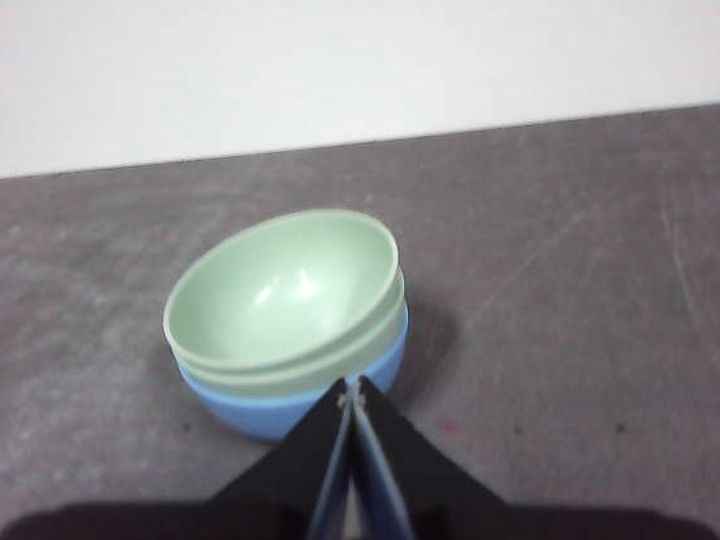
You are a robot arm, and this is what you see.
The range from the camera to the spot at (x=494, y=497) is 83 millimetres.
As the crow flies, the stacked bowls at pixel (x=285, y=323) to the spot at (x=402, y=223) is 202 millimetres.
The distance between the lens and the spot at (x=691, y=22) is 657 millimetres.
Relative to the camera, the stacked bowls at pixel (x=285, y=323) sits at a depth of 391 millimetres.
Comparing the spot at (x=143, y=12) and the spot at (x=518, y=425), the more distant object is the spot at (x=143, y=12).
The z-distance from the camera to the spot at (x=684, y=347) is 356 millimetres.
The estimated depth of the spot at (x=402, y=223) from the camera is 552 millimetres.
